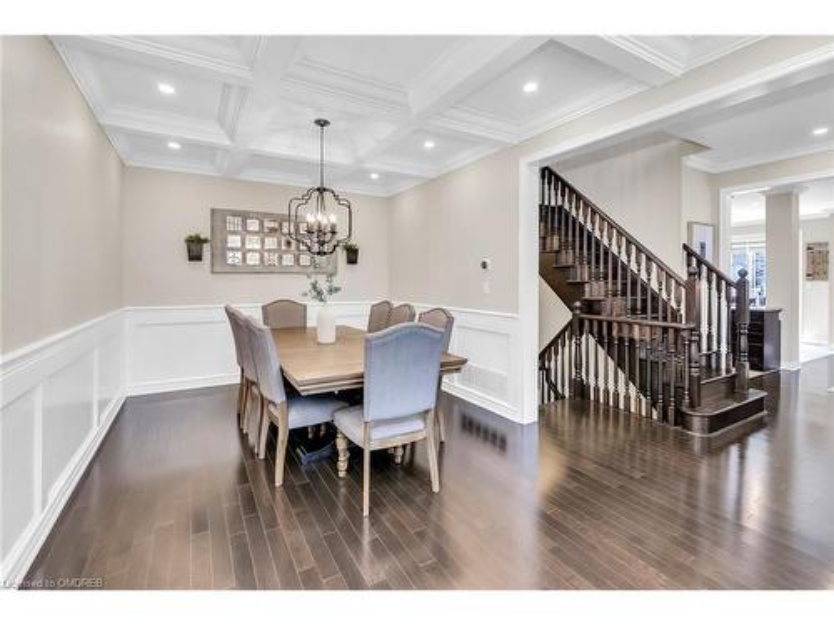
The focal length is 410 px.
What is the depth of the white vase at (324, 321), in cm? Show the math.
Opposite edges: (326, 303), (326, 344)
Physical size ~ 36.1 cm
Size in pixels = 344 - 303 = 41 px
Depth = focal length * physical size / size in pixels = 410 * 36.1 / 41 = 361.0 cm
